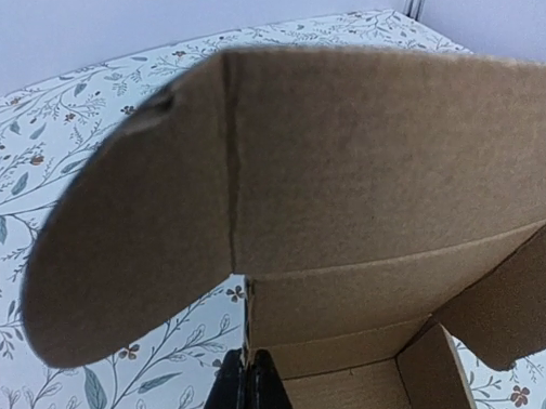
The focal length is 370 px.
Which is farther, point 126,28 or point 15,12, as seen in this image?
point 126,28

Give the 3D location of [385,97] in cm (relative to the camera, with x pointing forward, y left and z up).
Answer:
(4.3, -1.4, 1.3)

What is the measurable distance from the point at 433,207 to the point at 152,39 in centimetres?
51.8

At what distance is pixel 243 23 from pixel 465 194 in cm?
56.4

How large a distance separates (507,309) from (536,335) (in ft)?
0.05

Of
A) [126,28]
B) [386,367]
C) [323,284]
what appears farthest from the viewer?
[126,28]

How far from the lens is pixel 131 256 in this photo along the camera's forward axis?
0.05 m

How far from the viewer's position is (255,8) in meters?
0.53

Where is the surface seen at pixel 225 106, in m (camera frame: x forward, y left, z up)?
(0.040, 0.005, 0.011)

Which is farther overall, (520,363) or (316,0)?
(316,0)

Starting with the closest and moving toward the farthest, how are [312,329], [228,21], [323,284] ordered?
[323,284]
[312,329]
[228,21]

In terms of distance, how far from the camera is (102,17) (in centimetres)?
41.2

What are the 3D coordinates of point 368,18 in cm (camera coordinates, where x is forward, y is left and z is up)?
(62.9, -18.9, 35.1)

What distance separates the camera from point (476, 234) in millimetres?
85

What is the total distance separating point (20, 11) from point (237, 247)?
0.48 metres

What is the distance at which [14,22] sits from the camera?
343mm

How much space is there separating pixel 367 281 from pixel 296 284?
0.85 inches

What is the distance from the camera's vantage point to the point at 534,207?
8.1 cm

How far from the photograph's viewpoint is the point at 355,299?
0.357ft

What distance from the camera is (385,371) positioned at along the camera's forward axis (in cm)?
21.0

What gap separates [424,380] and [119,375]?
7.21 inches

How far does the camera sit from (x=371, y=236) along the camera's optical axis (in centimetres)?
7.2

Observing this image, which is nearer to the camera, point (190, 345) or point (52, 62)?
point (190, 345)
